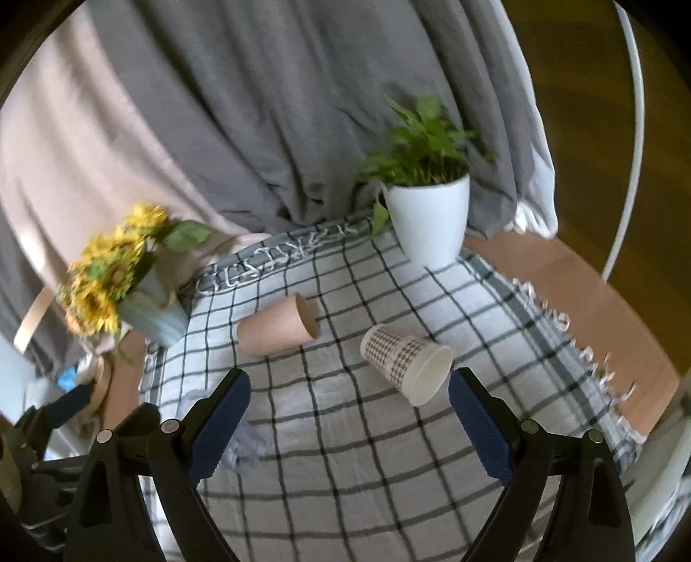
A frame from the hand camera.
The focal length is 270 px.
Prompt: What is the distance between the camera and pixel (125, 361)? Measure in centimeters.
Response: 47.7 cm

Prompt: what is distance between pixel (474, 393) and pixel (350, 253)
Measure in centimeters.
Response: 46.1 cm

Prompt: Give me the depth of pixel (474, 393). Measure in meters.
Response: 0.087 m

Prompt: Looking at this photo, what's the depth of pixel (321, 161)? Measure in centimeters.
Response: 41.7 cm

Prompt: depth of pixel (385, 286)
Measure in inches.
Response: 17.2 in

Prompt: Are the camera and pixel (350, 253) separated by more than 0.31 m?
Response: Yes

